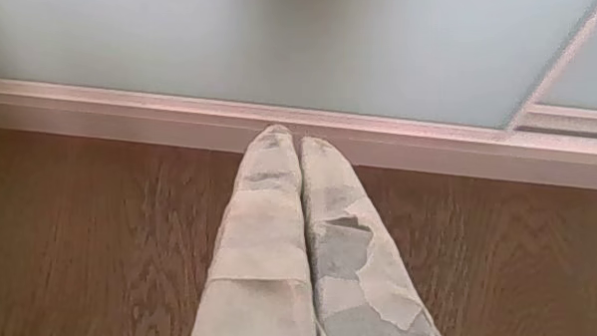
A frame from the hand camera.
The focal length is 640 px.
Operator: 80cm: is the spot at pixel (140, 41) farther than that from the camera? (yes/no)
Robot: no
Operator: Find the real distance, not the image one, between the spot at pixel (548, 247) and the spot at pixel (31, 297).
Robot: about 59.5cm
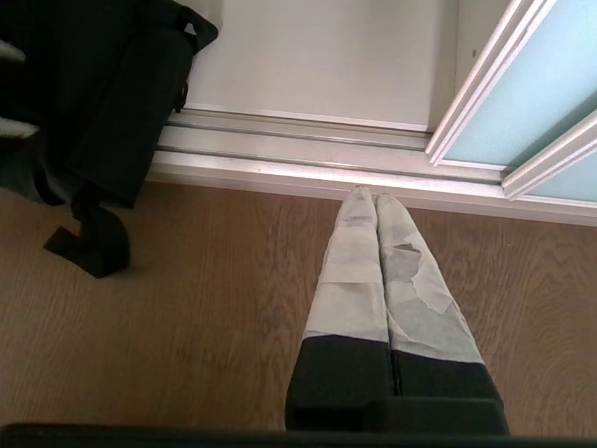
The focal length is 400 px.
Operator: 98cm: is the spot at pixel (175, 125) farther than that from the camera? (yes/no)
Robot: no
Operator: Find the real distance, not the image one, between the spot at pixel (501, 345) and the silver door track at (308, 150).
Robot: about 41.5cm
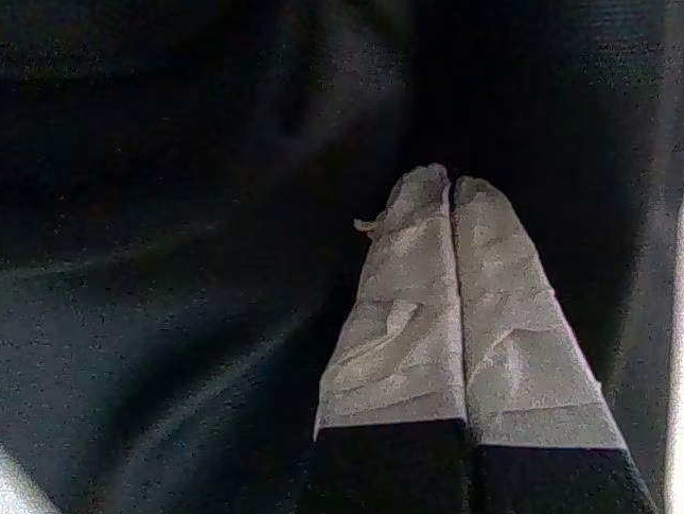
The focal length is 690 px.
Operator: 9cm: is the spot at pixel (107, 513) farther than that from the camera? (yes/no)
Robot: yes
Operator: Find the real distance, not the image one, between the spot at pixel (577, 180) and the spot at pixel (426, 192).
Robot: about 3.1cm
